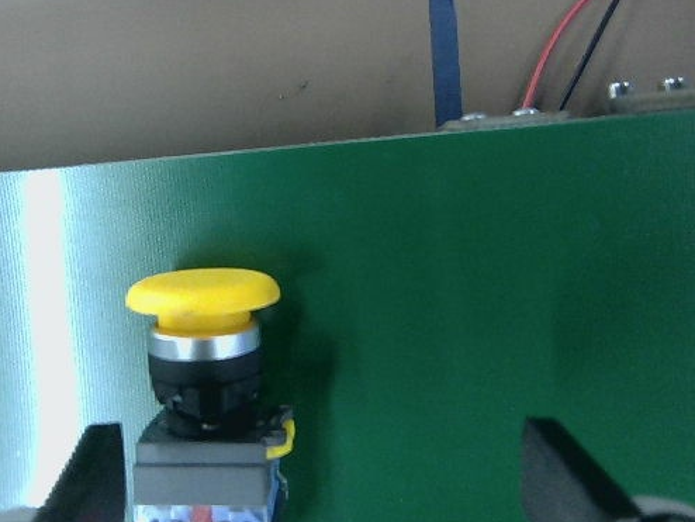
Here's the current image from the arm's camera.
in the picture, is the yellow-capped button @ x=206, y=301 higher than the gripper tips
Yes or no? Yes.
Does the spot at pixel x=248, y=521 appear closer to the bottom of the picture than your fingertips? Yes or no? Yes.
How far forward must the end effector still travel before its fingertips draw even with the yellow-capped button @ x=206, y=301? Estimated 1.3 cm.
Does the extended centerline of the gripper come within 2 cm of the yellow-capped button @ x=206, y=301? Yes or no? no
